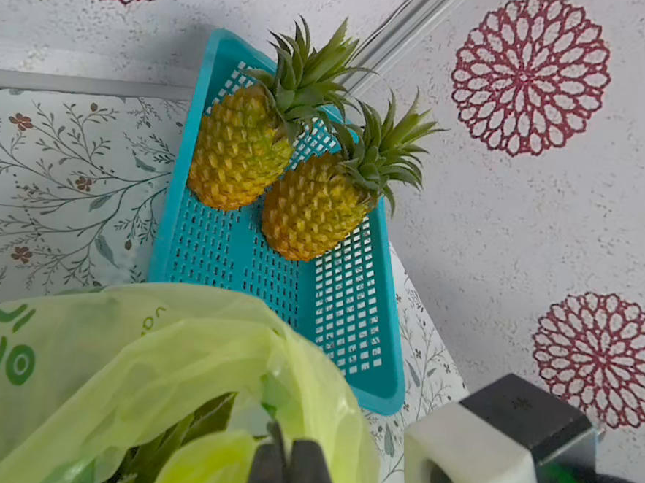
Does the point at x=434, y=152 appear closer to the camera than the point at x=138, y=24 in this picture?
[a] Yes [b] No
[b]
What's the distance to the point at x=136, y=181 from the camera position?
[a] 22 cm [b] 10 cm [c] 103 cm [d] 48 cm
[d]
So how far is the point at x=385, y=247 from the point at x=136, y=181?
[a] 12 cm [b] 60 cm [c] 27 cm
[c]
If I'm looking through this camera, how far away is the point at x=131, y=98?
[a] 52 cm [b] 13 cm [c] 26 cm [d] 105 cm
[a]
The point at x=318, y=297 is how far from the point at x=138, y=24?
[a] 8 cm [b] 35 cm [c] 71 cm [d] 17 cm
[b]
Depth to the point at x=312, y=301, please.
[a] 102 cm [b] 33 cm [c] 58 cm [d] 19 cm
[c]
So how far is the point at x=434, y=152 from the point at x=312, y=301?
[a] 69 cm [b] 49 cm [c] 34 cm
[c]
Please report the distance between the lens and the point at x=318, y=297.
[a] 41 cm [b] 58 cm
[b]
